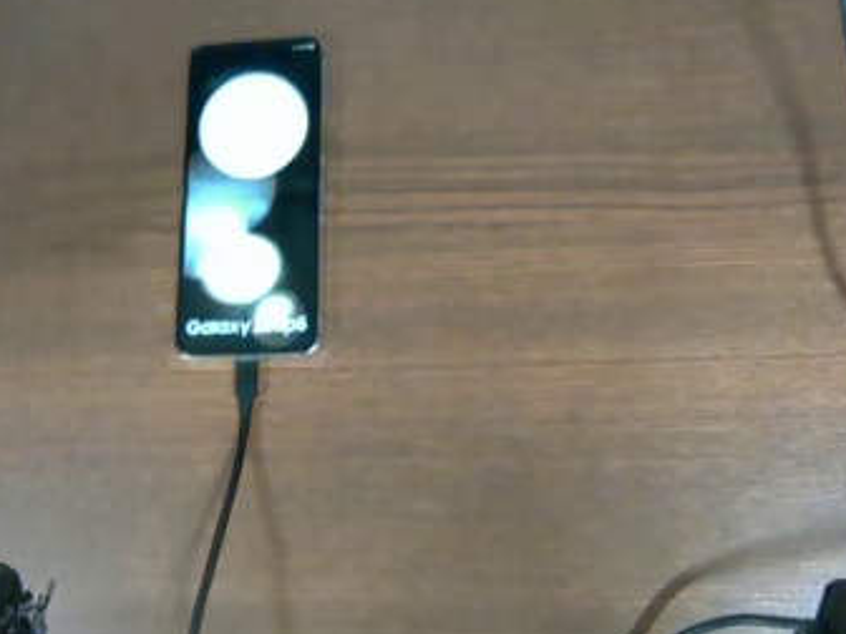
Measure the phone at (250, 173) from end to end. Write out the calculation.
Actual span ≈ 16.6 cm
Edges: (247, 357), (253, 42)
Span in the image = √((253 - 247)² + (357 - 42)²) = 315 px
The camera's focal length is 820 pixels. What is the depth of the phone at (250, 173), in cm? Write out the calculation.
Depth = focal length × actual span / span in the image = 820 × 16.6 / 315 = 43.2 cm
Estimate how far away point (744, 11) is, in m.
0.409
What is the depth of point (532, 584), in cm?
36.1
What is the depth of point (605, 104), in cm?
40.6
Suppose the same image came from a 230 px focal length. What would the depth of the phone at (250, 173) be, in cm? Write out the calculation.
Depth = focal length × actual span / span in the image = 230 × 16.6 / 315 = 12.1 cm
